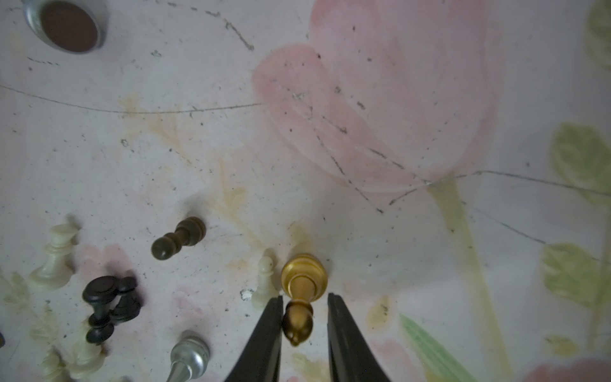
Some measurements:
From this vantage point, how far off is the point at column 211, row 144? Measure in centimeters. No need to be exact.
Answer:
About 12 cm.
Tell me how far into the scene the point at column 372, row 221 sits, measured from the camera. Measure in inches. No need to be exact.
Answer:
Estimated at 4 in.
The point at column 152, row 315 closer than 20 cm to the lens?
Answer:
Yes.
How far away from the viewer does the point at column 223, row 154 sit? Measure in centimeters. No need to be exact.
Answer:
Looks like 12 cm.
